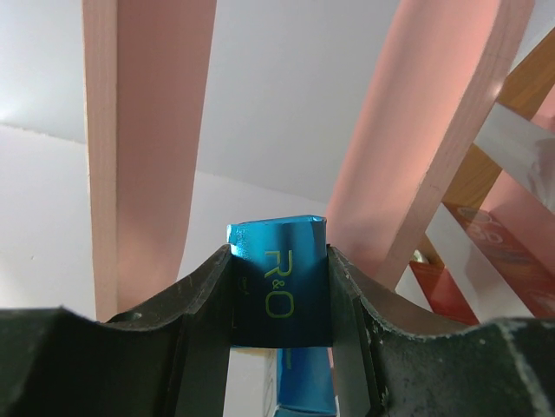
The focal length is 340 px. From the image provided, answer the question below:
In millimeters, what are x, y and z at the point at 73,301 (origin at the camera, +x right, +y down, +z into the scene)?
(-416, 171, 665)

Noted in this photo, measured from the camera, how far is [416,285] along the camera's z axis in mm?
366

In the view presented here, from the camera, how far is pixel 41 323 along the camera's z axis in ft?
0.12

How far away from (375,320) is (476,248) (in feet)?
0.83

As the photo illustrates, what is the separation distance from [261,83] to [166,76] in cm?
36.7

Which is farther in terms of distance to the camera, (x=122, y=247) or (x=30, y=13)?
(x=30, y=13)

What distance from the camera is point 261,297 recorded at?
0.415 feet

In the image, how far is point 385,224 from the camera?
0.21 metres

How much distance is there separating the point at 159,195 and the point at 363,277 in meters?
0.20

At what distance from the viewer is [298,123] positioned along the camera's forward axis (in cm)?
62.7

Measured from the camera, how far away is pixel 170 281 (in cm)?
36.2

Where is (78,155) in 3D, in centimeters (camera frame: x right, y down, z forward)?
(-49.4, -14.1, 81.1)

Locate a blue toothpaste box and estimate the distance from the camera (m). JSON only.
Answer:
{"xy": [277, 286], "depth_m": 0.126}

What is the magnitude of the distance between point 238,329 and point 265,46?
46.8 cm

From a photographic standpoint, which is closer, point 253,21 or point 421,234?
point 421,234

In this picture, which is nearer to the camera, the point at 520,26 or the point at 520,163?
the point at 520,26

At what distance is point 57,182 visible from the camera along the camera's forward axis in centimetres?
77.1

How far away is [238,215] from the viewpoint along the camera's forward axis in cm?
80.2
